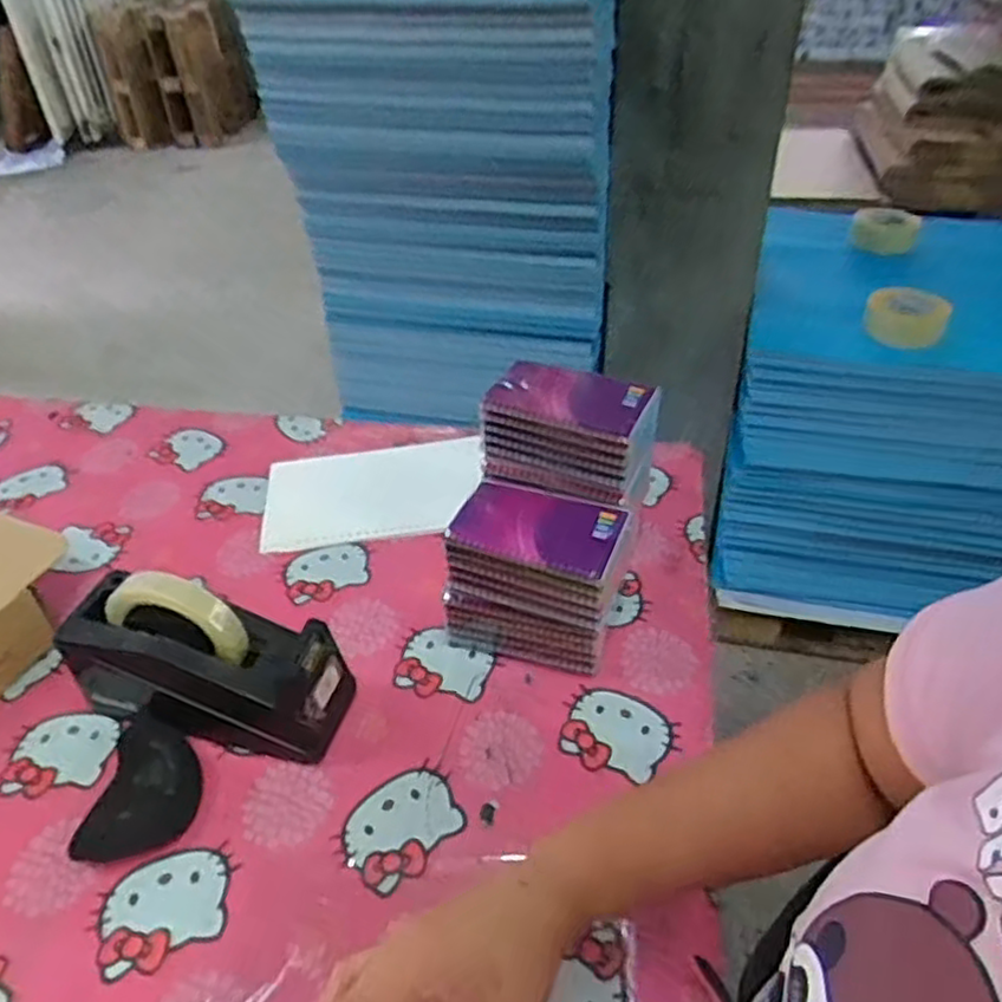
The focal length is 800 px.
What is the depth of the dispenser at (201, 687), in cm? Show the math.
Opposite edges: (58, 629), (352, 702)
Real span: about 22.9 cm
Span in pixels = sqrt((352 - 58)^2 + (702 - 629)^2) = 303 px
Distance from the camera = focal length * real span / span in pixels = 800 * 22.9 / 303 = 60.5 cm
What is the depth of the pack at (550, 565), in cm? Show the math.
Opposite edges: (444, 539), (621, 581)
Real span: about 15.2 cm
Span in pixels = sqrt((621 - 444)^2 + (581 - 539)^2) = 182 px
Distance from the camera = focal length * real span / span in pixels = 800 * 15.2 / 182 = 66.8 cm
